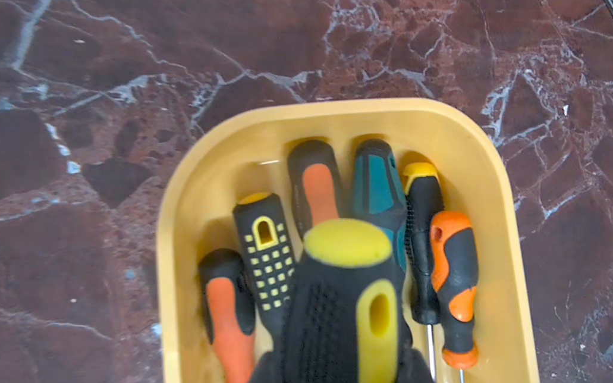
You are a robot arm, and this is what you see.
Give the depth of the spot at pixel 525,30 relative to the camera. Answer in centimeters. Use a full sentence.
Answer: The range from the camera to the spot at pixel 525,30 is 27.4 centimeters.
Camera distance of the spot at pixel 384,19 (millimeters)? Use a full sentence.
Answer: From the lens, the spot at pixel 384,19 is about 252 millimeters away.
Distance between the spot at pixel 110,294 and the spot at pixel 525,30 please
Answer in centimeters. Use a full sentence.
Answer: A straight line from the spot at pixel 110,294 to the spot at pixel 525,30 would be 31.1 centimeters long.
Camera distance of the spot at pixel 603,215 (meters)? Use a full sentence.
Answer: From the lens, the spot at pixel 603,215 is about 0.285 meters away.
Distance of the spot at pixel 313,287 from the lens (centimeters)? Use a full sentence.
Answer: The range from the camera to the spot at pixel 313,287 is 7.9 centimeters.
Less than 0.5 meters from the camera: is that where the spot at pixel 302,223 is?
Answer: Yep
